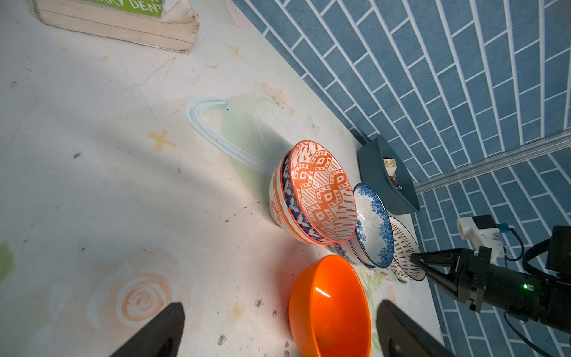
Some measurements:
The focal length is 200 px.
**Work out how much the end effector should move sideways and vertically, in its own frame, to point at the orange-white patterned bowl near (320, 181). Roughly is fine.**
Go 57 mm right and 29 mm down.

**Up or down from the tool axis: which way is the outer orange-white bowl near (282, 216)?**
You'd move down.

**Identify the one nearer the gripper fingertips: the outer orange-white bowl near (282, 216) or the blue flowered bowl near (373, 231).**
The outer orange-white bowl is nearest.

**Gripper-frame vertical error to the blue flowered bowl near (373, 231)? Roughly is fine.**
The gripper should go 113 mm down.

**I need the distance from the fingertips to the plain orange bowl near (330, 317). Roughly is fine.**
Close to 199 mm.

